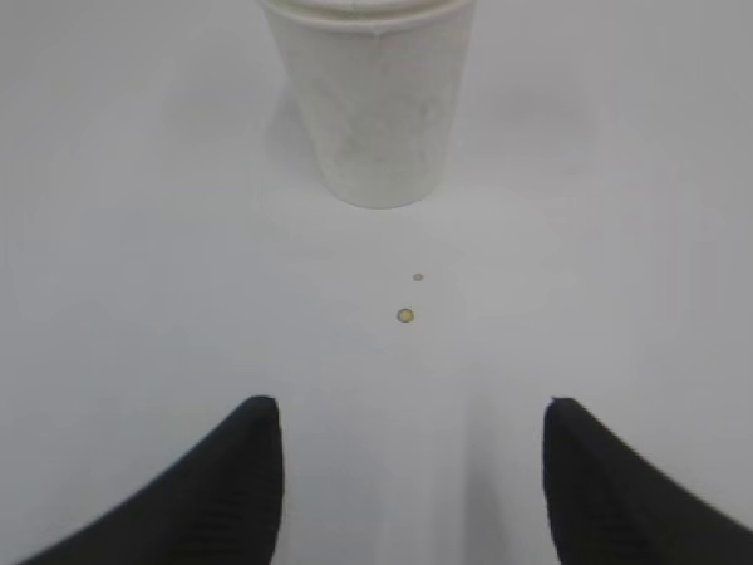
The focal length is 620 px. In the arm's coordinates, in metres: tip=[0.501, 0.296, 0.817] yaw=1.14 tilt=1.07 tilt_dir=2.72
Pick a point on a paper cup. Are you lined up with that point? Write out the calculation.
Paper cup: at (373, 102)
Spot straight below the gripper: (413, 547)
Error right in the image ≈ -0.013 m
Error up in the image ≈ 0.124 m
Image right, in the arm's axes = (cos(yaw), sin(yaw)) = (cos(1.14), sin(1.14)) = (0.418, 0.909)
Image up, in the arm's axes = (-sin(yaw), cos(yaw)) = (-0.909, 0.418)
Move = error right · image right + error up · image up = -0.013 · (0.418, 0.909) + 0.124 · (-0.909, 0.418) = (-0.118, 0.040) m
Target = tip + move = (0.501, 0.296) + (-0.118, 0.040) = (0.383, 0.336) m
Distance to move = √((-0.118)² + 0.040²) = 0.125 m
Lined up (within 0.02 m)? 0.125 ≥ 0.02, so no
